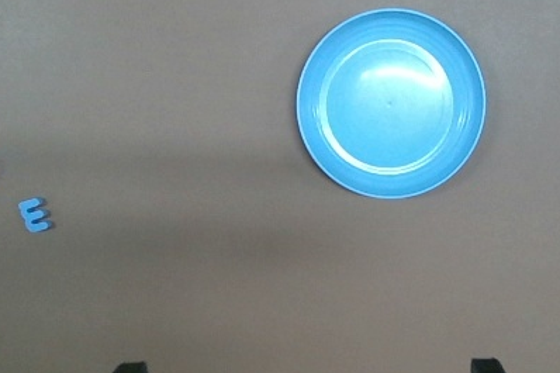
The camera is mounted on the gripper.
Sideways adjustment for the blue plate at 390,89? Answer in a sentence.
The arm's lateral step to align the jaws with the blue plate at 390,89 is 2.4 inches right.
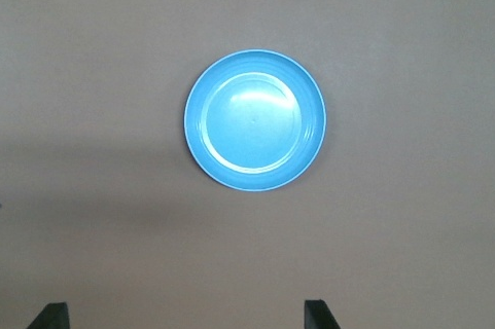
Sideways adjustment for the blue plate at 254,111? Answer in a sentence.
The arm's lateral step to align the jaws with the blue plate at 254,111 is 2.9 inches right.
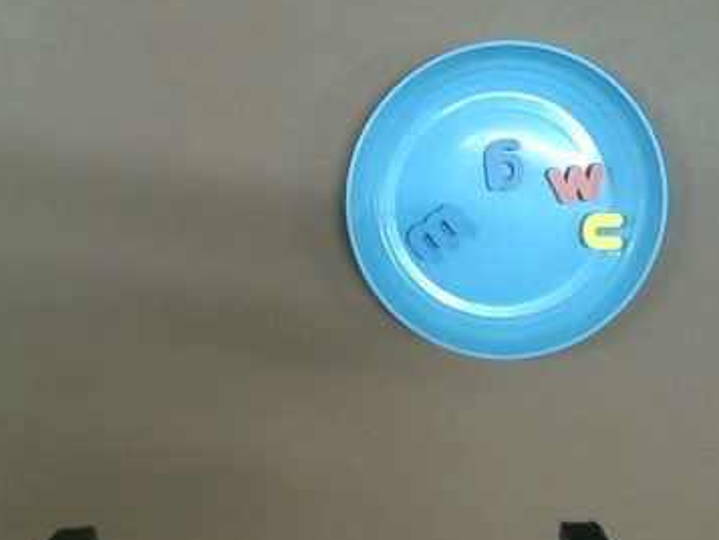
Sideways adjustment for the blue plate at 510,192? Answer in a sentence.
The arm's lateral step to align the jaws with the blue plate at 510,192 is 3.8 inches right.
